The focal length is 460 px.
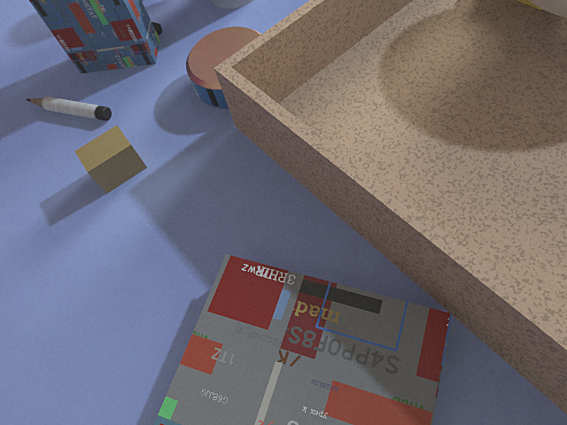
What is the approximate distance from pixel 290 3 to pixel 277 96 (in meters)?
0.153

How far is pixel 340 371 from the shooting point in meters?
0.292

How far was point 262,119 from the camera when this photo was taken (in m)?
0.367

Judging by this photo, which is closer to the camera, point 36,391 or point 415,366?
point 415,366

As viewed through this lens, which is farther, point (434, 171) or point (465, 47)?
point (465, 47)

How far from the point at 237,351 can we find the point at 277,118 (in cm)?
16.9

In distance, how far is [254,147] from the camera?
42.6 centimetres

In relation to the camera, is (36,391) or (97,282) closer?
(36,391)

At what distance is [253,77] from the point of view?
40.0cm

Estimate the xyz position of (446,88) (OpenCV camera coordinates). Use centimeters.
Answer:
(15.0, -11.3, 42.1)

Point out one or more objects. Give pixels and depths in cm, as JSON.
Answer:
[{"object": "block", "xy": [110, 159], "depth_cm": 40.2}, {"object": "marker", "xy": [73, 108], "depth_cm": 47.1}]

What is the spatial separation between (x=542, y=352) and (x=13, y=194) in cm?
45.6

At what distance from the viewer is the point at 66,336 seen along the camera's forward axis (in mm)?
362

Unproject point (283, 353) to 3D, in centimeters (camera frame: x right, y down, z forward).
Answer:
(0.0, 9.3, 30.3)

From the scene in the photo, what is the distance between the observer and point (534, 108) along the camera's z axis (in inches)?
15.58

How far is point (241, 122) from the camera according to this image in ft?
1.369

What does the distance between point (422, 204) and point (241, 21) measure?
30.3 cm

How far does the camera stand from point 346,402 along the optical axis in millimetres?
282
